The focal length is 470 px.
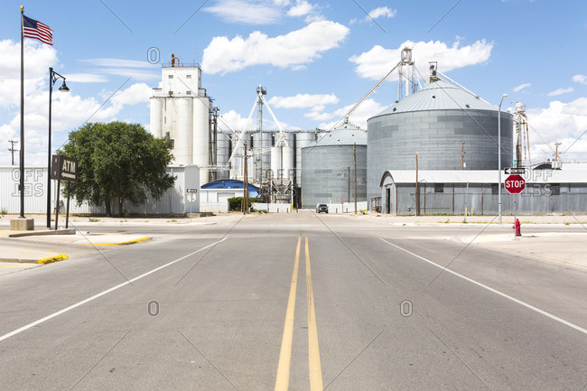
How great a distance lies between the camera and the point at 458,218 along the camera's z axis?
50.1 meters

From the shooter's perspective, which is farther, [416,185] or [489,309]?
[416,185]

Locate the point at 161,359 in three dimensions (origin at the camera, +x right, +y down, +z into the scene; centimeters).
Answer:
(-148, 184, 531)

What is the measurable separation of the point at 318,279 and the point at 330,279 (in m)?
0.29

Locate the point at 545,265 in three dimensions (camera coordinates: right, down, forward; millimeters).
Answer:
(7588, 2118, 14227)

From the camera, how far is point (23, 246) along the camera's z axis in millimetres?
18406

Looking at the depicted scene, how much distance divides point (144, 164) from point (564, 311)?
45084mm

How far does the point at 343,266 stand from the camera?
1316cm

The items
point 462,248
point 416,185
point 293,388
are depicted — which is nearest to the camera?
point 293,388

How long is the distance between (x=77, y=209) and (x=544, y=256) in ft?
163

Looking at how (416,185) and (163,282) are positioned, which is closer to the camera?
(163,282)

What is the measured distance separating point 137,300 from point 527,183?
56489mm

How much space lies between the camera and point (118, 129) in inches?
1896

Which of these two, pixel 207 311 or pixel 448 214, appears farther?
pixel 448 214

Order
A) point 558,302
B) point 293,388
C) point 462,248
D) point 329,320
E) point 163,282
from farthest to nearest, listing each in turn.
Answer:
1. point 462,248
2. point 163,282
3. point 558,302
4. point 329,320
5. point 293,388

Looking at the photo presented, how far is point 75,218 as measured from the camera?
1845 inches

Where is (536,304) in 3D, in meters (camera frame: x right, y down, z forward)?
(4.41, 1.98, 8.58)

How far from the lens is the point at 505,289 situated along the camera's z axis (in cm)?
1012

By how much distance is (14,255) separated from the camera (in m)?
15.3

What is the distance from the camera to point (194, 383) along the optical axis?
464 centimetres

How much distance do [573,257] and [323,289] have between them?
10.7 metres

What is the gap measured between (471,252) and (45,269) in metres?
14.5

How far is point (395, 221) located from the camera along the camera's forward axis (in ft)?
148
